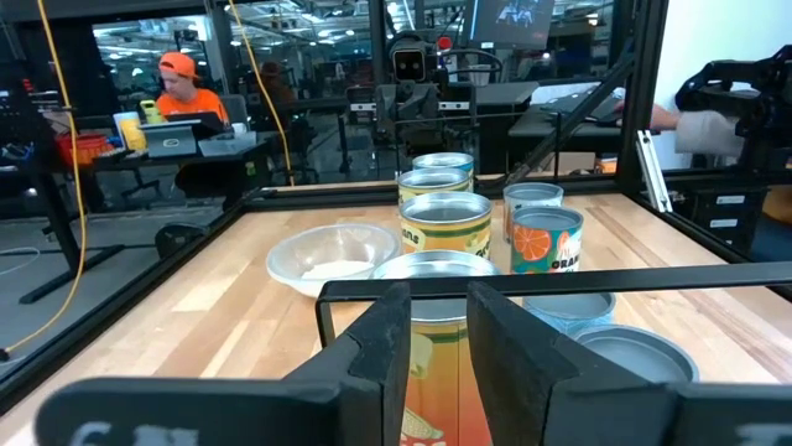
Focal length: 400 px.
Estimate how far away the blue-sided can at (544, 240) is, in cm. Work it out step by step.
True size ≈ 5.8 cm
Endpoints: (512, 240), (581, 240)
Size in the image = 581 - 512 = 69 px
Distance = focal length × true size / size in the image = 400 × 5.8 / 69 = 33.6 cm
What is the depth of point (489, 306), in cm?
8.8
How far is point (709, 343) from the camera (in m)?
0.344
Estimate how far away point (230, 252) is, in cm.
61.2
